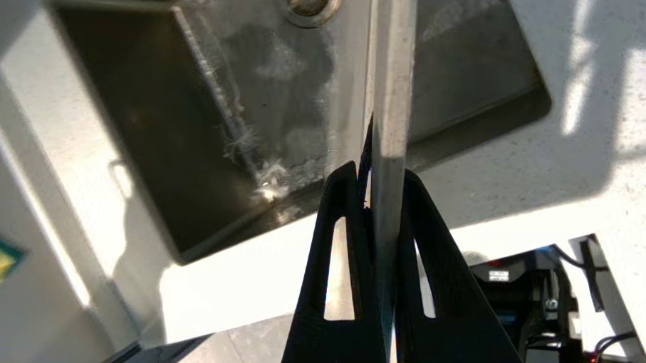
For this image, determine the depth of pixel (580, 49). (Unit: mm)
Maybe 333 mm.
I need the depth offset of pixel (500, 35) relative to pixel (573, 228), please. (Unit: mm)
Just about 174 mm.
Depth to pixel (587, 141), please. (Unit: mm)
The depth is 341 mm.
Does pixel (177, 196) sit beyond the 400 mm mark from the camera?
yes
Along the camera's depth axis, how much farther is pixel (266, 177) than pixel (575, 197) in mm?
About 419 mm.
Say how far pixel (573, 228) is from pixel (580, 49). (Unit: mm)
About 136 mm, straight-line.
